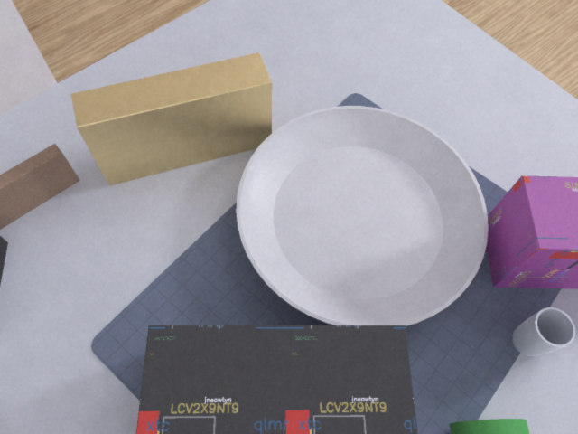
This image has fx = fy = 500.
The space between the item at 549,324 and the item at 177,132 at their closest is 0.291 m.
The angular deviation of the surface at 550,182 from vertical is 90°.
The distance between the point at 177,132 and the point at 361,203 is 0.188 m.
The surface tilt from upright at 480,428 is 56°.
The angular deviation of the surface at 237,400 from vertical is 90°.
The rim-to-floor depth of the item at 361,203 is 0.024 m.
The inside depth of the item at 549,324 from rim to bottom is 0.045 m.
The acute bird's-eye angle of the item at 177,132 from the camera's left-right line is 18°.
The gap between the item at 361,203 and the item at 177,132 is 0.005 m.
